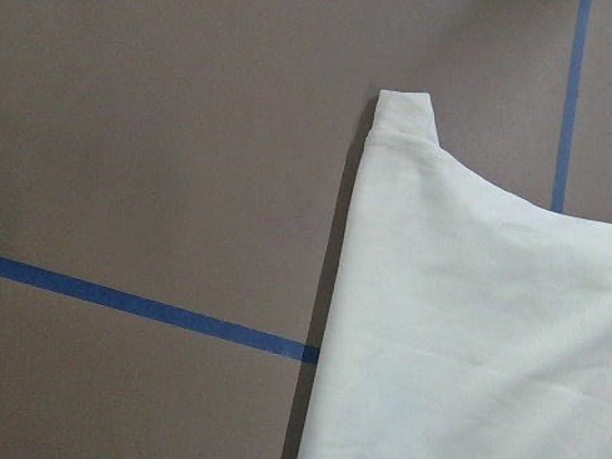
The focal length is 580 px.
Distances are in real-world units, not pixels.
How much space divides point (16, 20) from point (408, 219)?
0.859 feet

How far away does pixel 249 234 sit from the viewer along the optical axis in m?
0.34

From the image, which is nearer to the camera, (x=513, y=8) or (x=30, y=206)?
(x=30, y=206)

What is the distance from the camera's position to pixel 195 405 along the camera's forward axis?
31.3 cm

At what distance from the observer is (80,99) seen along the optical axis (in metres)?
0.34

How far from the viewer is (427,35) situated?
41.6 centimetres

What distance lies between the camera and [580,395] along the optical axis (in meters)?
0.38

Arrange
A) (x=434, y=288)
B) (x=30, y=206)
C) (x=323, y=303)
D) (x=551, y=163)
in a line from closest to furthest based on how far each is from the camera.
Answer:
(x=30, y=206)
(x=323, y=303)
(x=434, y=288)
(x=551, y=163)

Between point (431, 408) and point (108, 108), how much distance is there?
261 mm

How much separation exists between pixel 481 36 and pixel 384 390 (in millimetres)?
262

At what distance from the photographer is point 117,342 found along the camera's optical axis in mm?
310

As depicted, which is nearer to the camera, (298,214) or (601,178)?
(298,214)

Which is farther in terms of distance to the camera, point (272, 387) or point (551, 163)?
point (551, 163)

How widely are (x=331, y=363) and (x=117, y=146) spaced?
0.577ft

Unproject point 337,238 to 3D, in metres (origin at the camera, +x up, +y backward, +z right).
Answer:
(-0.006, -0.360, 0.019)

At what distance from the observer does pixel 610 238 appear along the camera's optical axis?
0.42 meters

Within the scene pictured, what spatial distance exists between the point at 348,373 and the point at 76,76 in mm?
234

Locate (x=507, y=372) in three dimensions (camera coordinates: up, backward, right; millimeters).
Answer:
(-91, -370, 128)

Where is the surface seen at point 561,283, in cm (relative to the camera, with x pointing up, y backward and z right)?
(-3.7, -39.9, 17.4)

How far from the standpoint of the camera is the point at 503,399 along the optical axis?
0.36 metres

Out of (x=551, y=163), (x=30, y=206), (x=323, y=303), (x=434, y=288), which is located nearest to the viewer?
(x=30, y=206)

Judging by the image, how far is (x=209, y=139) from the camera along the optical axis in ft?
1.15
